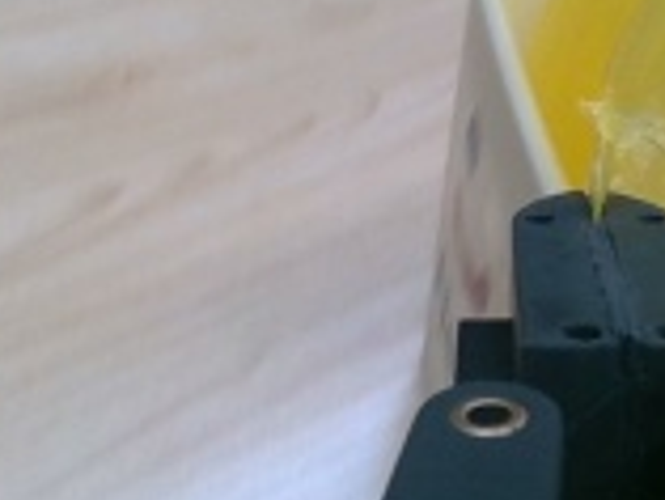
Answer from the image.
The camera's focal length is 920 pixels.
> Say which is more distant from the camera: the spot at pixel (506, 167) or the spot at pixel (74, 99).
The spot at pixel (74, 99).
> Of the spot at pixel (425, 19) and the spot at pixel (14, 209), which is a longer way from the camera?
The spot at pixel (425, 19).
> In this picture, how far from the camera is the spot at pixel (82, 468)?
Around 26.7 centimetres.
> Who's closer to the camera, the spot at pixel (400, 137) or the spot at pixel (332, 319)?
The spot at pixel (332, 319).
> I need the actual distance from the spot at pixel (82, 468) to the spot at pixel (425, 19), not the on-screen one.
Around 28.0 centimetres.
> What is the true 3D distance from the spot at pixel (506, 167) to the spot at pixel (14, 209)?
Around 21.8 centimetres.
